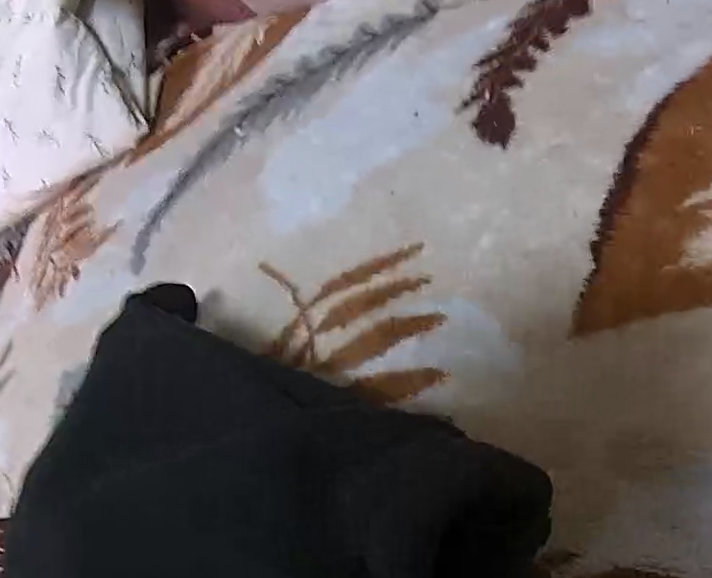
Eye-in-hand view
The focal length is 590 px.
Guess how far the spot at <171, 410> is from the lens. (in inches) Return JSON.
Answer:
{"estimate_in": 7.3}
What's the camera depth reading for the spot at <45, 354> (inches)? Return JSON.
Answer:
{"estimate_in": 15.4}
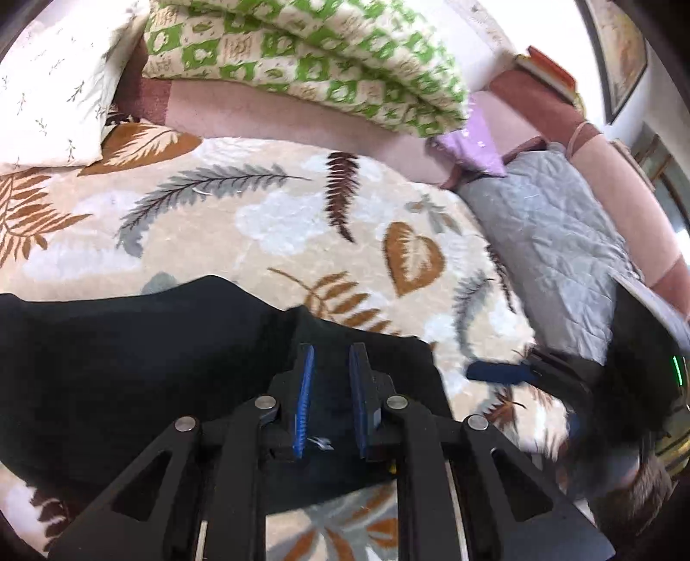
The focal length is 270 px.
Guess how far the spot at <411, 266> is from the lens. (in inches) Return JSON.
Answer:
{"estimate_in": 13.7}
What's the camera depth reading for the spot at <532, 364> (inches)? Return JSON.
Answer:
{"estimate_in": 5.8}
